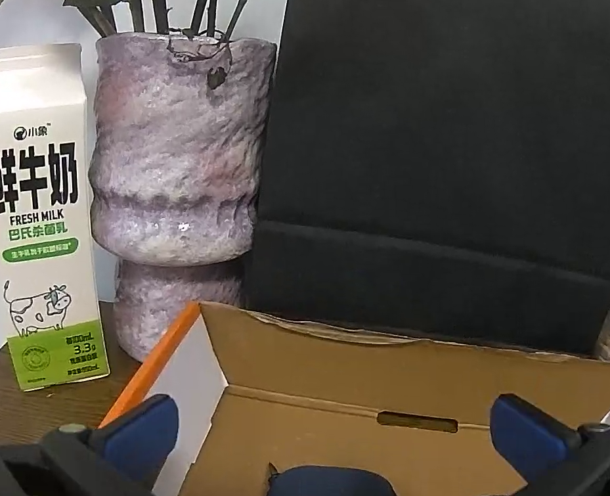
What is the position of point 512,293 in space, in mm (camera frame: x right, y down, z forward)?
(139, 29, 306)

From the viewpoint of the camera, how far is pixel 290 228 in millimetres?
313

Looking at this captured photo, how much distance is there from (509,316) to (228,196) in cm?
20.4

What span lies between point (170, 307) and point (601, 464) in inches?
12.09

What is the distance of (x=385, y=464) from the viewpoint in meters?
0.29

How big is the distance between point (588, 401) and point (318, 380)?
0.20 metres

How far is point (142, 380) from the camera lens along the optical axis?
0.23 m

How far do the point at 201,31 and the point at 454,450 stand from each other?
0.32 meters

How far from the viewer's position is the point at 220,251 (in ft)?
1.04

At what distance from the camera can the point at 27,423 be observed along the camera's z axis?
279 millimetres

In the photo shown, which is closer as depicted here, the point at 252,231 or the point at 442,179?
the point at 442,179

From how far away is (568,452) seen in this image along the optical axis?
8.6 cm

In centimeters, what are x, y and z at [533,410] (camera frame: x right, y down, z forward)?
(6.0, 4.2, 11.3)

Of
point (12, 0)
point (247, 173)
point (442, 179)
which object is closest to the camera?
point (442, 179)

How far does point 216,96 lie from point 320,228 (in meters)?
0.10

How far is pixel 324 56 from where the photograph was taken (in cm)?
27.8

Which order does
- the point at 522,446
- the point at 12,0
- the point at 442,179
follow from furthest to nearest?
the point at 12,0 > the point at 442,179 > the point at 522,446

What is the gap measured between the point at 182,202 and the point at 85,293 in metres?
0.09

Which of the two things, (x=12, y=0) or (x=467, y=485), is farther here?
(x=12, y=0)

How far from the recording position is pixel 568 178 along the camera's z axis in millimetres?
276

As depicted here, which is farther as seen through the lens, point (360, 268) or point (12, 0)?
point (12, 0)

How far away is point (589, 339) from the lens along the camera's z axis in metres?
0.31

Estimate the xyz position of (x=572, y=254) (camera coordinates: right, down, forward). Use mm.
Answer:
(177, 2, 291)
